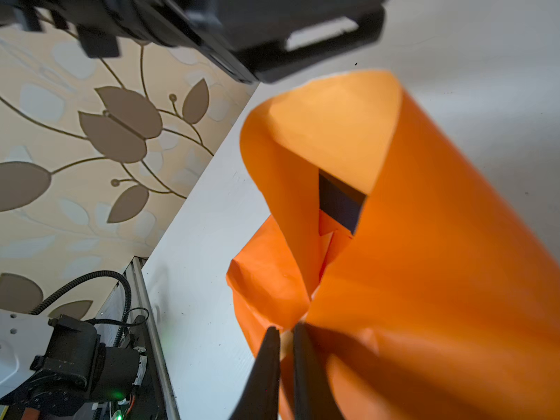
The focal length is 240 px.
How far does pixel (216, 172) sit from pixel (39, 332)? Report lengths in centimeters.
approx. 36.3 cm

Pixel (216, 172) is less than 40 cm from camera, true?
no

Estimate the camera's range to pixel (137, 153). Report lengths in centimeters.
approx. 56.7 cm

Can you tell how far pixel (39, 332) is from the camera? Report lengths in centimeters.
approx. 29.3 cm

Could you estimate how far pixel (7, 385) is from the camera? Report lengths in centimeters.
approx. 25.8 cm

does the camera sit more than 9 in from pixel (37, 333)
yes

